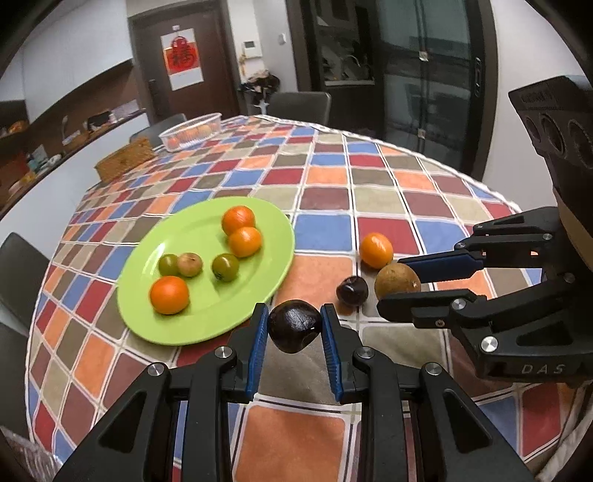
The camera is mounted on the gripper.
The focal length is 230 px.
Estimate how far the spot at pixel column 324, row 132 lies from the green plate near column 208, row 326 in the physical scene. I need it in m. 0.592 meters
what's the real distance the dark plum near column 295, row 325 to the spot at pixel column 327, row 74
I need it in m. 2.767 meters
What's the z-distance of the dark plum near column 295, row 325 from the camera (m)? 0.109 meters
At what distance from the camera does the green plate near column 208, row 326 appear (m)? 0.169 meters
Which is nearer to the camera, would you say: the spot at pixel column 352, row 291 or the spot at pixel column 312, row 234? The spot at pixel column 352, row 291
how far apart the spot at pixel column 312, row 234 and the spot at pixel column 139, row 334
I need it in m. 0.212 meters
